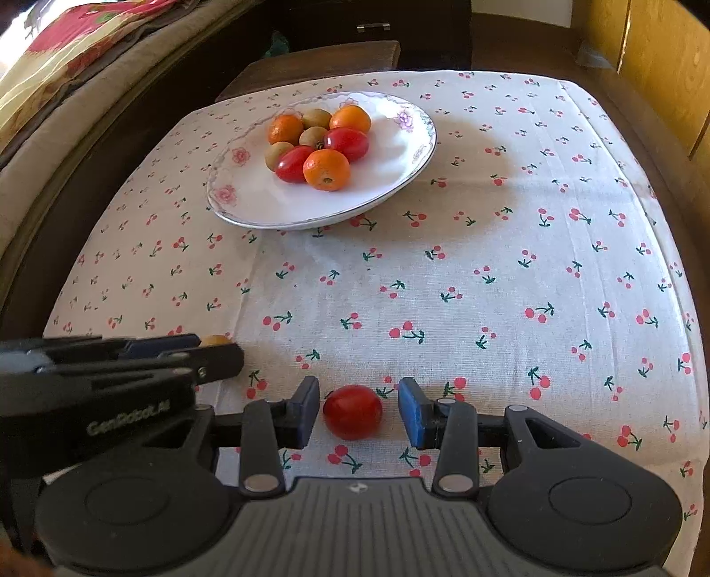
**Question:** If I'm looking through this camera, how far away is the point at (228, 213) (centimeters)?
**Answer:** 21.6 cm

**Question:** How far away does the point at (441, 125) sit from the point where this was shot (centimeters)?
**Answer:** 27.1 cm

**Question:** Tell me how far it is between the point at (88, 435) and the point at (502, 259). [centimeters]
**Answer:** 22.3 cm

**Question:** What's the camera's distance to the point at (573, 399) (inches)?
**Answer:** 5.8 in

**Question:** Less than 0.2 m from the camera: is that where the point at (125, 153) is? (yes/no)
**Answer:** no

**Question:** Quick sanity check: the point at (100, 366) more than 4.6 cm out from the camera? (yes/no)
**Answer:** yes

